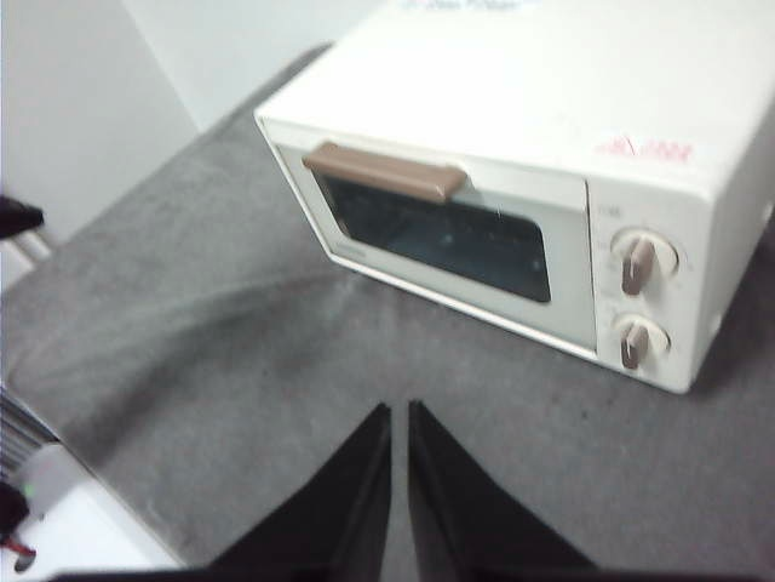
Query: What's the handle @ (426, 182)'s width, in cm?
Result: 2.3 cm
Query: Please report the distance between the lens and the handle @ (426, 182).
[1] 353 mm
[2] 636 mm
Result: 1
